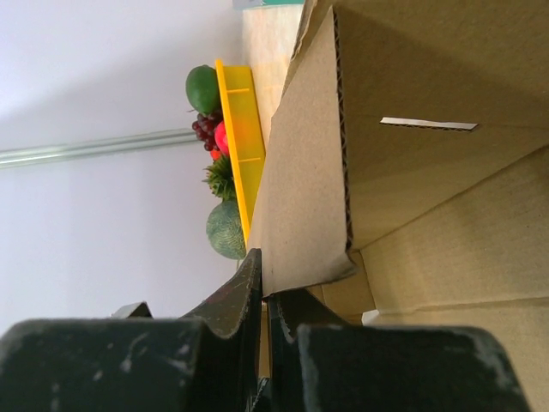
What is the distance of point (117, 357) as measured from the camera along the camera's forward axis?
0.032 metres

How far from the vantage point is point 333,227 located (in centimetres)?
6.5

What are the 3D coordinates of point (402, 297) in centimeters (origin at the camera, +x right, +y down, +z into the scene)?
(8.2, 5.7, 21.5)

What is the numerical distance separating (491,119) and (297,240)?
0.246 feet

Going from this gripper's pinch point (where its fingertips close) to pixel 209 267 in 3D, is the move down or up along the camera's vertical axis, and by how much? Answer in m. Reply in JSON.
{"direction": "down", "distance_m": 0.119}

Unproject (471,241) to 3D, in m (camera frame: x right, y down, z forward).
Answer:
(0.088, 0.015, 0.148)

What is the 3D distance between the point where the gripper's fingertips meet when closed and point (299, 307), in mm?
66

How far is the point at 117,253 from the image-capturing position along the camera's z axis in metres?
0.787

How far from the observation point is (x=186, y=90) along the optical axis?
591mm

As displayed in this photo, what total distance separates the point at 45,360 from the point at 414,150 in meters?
0.120

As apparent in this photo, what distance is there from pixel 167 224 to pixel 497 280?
0.773 m

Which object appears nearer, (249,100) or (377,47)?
(377,47)

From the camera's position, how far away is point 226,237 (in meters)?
0.601

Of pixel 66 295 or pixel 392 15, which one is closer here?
pixel 392 15

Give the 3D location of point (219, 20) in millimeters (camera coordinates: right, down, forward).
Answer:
(-100, -343, 606)

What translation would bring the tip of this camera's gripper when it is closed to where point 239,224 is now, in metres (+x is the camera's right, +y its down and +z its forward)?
(-0.058, 0.007, 0.448)

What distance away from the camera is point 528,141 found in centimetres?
11.5

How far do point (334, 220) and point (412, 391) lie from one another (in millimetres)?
37

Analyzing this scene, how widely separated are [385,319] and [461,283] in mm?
96

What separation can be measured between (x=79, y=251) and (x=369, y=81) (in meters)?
0.852

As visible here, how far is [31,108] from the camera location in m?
0.707

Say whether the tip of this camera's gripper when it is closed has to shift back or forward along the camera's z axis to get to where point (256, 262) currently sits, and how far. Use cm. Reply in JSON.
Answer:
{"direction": "back", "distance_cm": 2.6}

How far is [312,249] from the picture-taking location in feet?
0.243

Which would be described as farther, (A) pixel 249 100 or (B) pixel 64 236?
(B) pixel 64 236

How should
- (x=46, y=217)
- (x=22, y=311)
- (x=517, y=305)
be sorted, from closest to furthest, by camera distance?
(x=517, y=305) < (x=22, y=311) < (x=46, y=217)

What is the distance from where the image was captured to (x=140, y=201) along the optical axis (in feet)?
2.744

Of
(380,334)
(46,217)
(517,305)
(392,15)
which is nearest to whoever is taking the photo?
(380,334)
